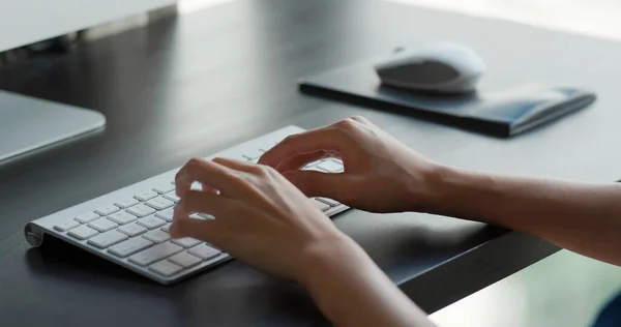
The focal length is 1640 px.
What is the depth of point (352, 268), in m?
1.108
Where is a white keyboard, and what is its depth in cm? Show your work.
Position in the image: (152, 216)
Edge pixels: (31, 244), (342, 170)
Span in pixels = sqrt((342 - 31)**2 + (244 - 170)**2) = 320 px
Actual span ~ 23.3 cm
Distance = focal length * actual span / span in pixels = 1640 * 23.3 / 320 = 119.4 cm
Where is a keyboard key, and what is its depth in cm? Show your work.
Position in the image: (155, 254)
Edge pixels: (129, 261), (182, 247)
Span in pixels = sqrt((182 - 129)**2 + (261 - 247)**2) = 55 px
Actual span ~ 3.9 cm
Distance = focal length * actual span / span in pixels = 1640 * 3.9 / 55 = 116.3 cm
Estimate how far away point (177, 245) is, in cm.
117.6
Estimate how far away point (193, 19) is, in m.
1.809
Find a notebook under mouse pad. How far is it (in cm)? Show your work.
Position in the image: (453, 108)
Edge pixels: (300, 87), (590, 103)
Span in pixels = sqrt((590 - 300)**2 + (103 - 87)**2) = 290 px
Actual span ~ 25.9 cm
Distance = focal length * actual span / span in pixels = 1640 * 25.9 / 290 = 146.5 cm
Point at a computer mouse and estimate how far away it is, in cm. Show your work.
Position in the image: (433, 68)
Edge pixels: (376, 69), (484, 67)
Span in pixels = sqrt((484 - 376)**2 + (69 - 67)**2) = 108 px
Actual span ~ 9.9 cm
Distance = focal length * actual span / span in pixels = 1640 * 9.9 / 108 = 150.3 cm
